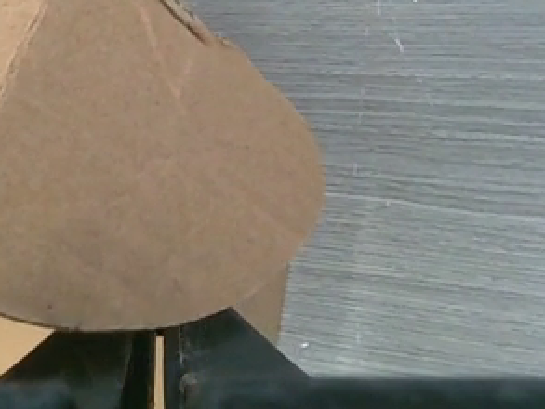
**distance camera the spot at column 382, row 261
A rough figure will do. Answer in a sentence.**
Looking through the camera, the spot at column 382, row 261 is about 32 cm away.

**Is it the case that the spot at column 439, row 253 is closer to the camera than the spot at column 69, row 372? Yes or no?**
no

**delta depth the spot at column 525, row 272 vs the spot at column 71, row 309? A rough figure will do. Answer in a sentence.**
Subtracting the depth of the spot at column 71, row 309 from that of the spot at column 525, row 272 gives 24 cm.

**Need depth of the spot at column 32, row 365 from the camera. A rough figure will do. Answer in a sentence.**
Relative to the camera, the spot at column 32, row 365 sits at a depth of 8 cm.

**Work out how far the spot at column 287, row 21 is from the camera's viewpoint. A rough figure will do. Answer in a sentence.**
Looking through the camera, the spot at column 287, row 21 is about 34 cm away.

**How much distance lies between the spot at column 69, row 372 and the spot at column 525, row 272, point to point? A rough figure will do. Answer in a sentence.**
The spot at column 69, row 372 and the spot at column 525, row 272 are 27 cm apart.

